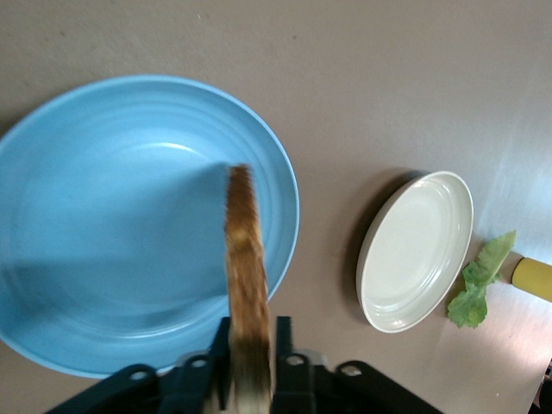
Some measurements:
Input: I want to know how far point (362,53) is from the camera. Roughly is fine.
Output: 11 in
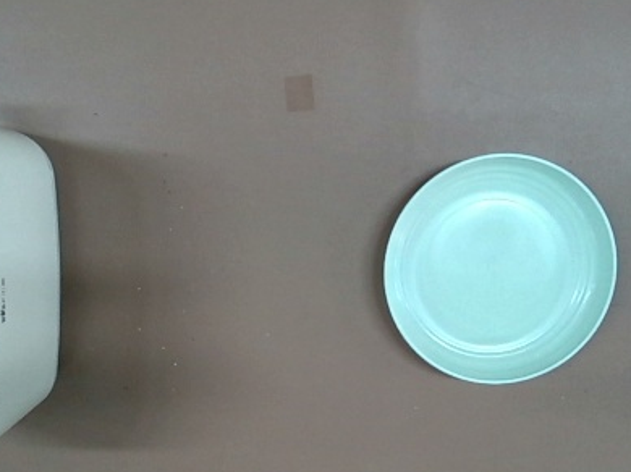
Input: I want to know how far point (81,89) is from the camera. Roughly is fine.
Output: 21 in
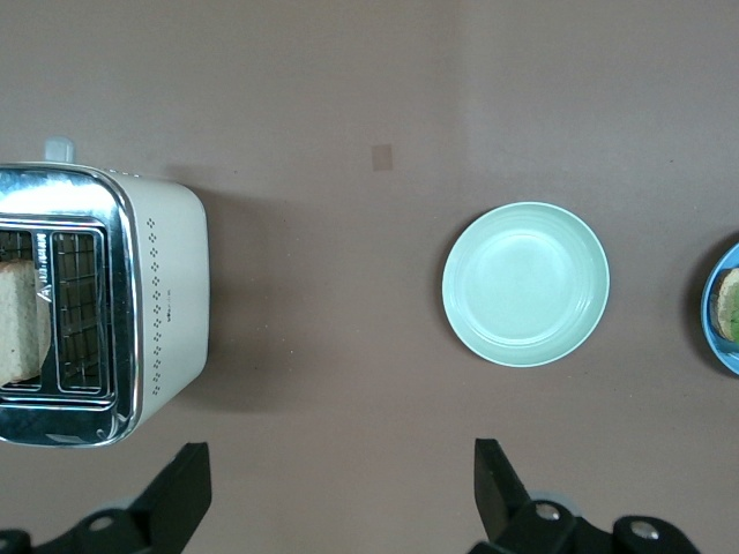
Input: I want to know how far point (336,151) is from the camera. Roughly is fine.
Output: 21 in
